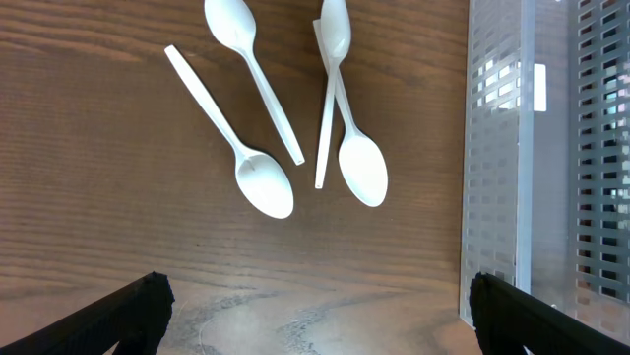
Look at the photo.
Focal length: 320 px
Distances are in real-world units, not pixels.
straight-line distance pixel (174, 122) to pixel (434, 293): 0.262 m
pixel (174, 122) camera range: 0.259 m
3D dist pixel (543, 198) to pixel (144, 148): 0.352 m
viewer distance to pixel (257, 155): 0.261 m
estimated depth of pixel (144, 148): 0.255 m
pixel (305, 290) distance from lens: 0.264 m
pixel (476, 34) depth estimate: 0.280 m
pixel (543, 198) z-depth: 0.291 m
